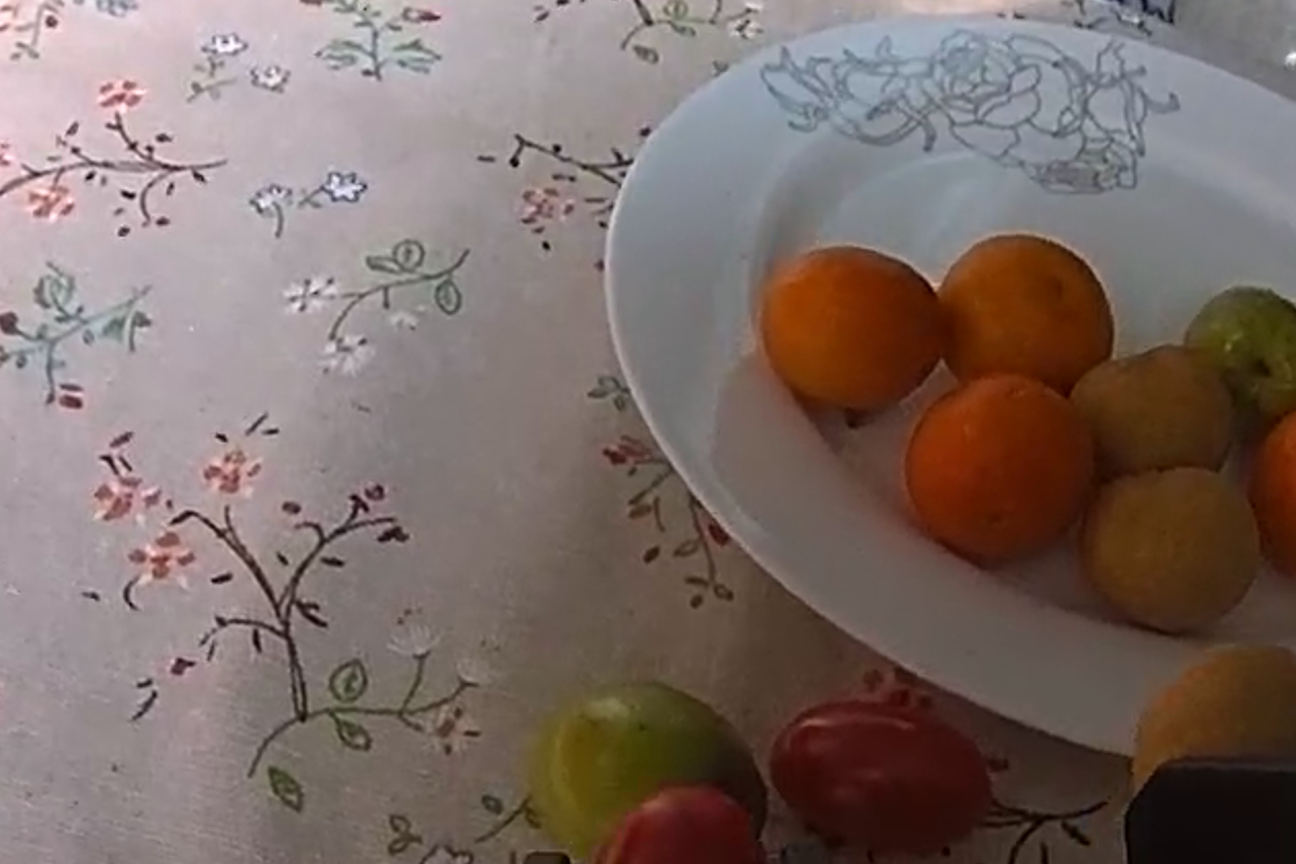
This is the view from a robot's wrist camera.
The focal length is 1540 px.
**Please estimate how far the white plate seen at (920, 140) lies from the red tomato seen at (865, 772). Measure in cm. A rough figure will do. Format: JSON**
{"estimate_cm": 17}

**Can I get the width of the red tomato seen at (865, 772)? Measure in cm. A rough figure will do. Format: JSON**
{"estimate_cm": 2}

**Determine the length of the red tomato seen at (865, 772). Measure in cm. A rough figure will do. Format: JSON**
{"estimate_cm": 3}

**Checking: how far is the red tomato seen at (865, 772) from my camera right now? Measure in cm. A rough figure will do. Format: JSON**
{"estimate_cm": 21}

